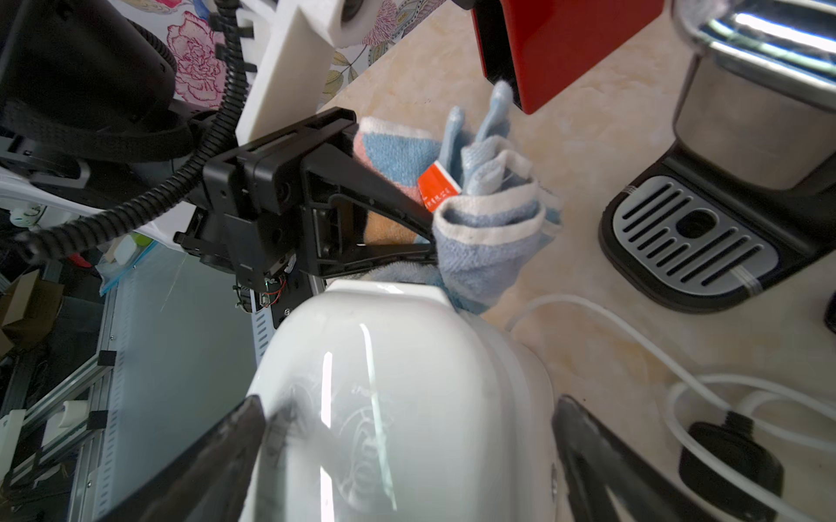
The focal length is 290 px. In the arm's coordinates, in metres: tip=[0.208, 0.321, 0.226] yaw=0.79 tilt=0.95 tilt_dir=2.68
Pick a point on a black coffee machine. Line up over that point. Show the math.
Black coffee machine: at (724, 218)
Spot straight below the gripper: (410, 416)
Offset right in the image ≈ 0.191 m
Offset up in the image ≈ 0.126 m
Image right, in the arm's axes = (cos(yaw), sin(yaw)) = (cos(0.79), sin(0.79)) = (0.704, 0.710)
Image up, in the arm's axes = (-sin(yaw), cos(yaw)) = (-0.710, 0.704)
Move = offset right × image right + offset up × image up = 0.191 × (0.704, 0.710) + 0.126 × (-0.710, 0.704) = (0.045, 0.224) m
Target = tip + move = (0.208, 0.321) + (0.045, 0.224) = (0.253, 0.545) m
Distance to move = √(0.045² + 0.224²) = 0.228 m
Lined up before moving (within 0.02 m)? 0.228 ≥ 0.02, so no
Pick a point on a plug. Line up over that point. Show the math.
Plug: at (727, 439)
Spot straight below the gripper: (410, 416)
Offset right in the image ≈ 0.141 m
Offset up in the image ≈ -0.019 m
Image right, in the arm's axes = (cos(yaw), sin(yaw)) = (cos(0.79), sin(0.79)) = (0.704, 0.710)
Image up, in the arm's axes = (-sin(yaw), cos(yaw)) = (-0.710, 0.704)
Move = offset right × image right + offset up × image up = 0.141 × (0.704, 0.710) + (-0.019) × (-0.710, 0.704) = (0.113, 0.087) m
Target = tip + move = (0.208, 0.321) + (0.113, 0.087) = (0.321, 0.408) m
Distance to move = √(0.113² + 0.087²) = 0.143 m
Lined up before moving (within 0.02 m)? 0.143 ≥ 0.02, so no
